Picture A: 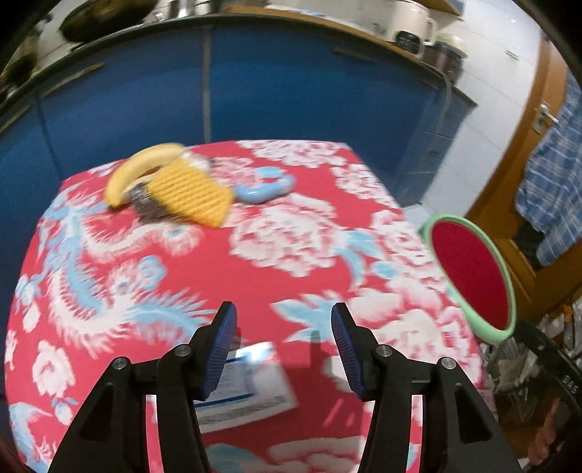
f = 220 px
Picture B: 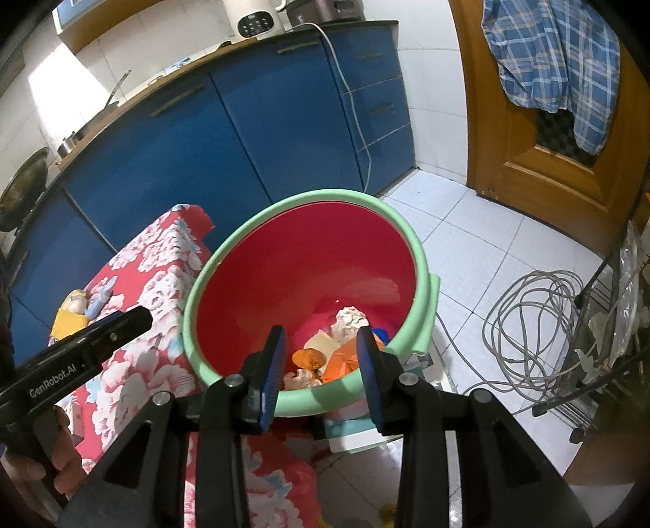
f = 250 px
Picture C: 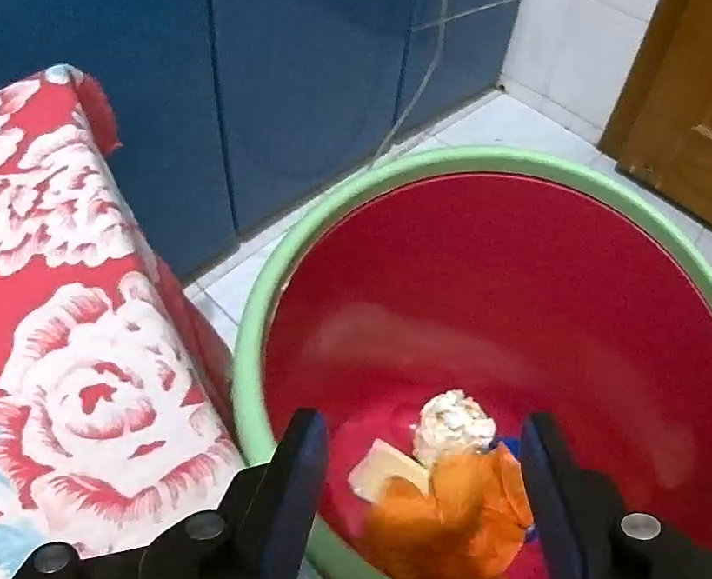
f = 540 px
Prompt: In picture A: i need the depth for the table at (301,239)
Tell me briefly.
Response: Close to 9.0 inches.

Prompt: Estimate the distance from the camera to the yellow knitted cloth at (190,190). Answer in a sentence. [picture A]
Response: The depth is 8.2 inches.

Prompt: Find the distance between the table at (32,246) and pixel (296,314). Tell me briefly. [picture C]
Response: About 5.0 inches.

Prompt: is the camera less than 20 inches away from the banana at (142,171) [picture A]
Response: Yes.

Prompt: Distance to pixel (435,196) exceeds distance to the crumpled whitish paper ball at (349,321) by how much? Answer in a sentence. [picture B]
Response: I'd say 23.7 inches.

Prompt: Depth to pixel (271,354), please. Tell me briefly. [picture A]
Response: About 5.4 inches from the camera.

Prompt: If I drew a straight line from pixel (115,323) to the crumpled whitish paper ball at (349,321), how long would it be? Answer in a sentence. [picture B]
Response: My estimate is 13.6 inches.

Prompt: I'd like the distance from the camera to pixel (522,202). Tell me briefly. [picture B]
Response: Looks like 29.3 inches.

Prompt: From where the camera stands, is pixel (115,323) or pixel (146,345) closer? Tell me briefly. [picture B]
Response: Going with pixel (115,323).

